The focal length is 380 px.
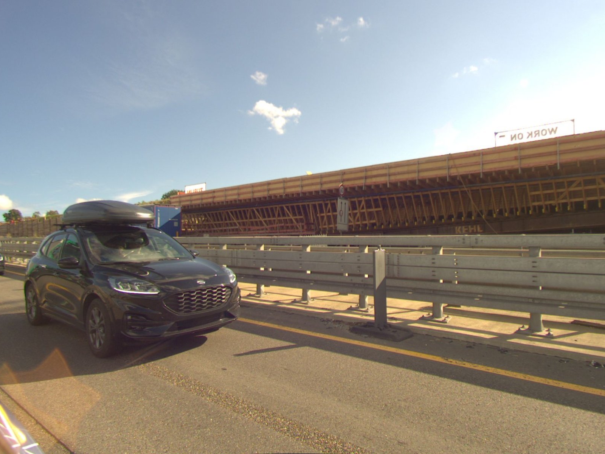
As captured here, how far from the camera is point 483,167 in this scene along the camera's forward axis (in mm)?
20415

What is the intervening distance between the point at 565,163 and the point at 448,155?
5.53 m

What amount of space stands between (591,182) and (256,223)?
26.0 m

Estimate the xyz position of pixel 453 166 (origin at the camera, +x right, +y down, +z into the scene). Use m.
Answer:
(8.50, -3.31, 21.38)

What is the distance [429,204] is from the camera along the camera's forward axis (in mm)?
27147

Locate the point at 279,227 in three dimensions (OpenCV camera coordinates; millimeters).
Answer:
(-1914, 2, 31372)

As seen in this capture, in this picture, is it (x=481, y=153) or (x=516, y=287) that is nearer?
(x=516, y=287)

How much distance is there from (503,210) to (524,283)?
2132 centimetres

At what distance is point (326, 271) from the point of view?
703 centimetres

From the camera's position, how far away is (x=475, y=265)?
542 cm

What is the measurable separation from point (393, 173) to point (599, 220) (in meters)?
10.8

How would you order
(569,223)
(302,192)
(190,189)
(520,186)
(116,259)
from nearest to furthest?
(116,259), (569,223), (520,186), (302,192), (190,189)

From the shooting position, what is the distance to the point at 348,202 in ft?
80.4

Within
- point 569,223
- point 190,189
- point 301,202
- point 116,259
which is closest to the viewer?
point 116,259

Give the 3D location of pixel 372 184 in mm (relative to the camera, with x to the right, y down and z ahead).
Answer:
(4537, -2694, 24490)

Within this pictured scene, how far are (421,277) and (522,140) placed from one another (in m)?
17.1

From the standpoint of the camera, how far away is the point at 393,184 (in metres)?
24.3

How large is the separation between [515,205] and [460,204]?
324 centimetres

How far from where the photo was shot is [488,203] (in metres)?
24.7

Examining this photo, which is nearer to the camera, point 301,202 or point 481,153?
point 481,153

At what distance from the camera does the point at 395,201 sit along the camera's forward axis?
1012 inches

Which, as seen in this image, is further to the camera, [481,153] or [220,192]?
[220,192]

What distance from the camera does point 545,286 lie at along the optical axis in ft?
16.2
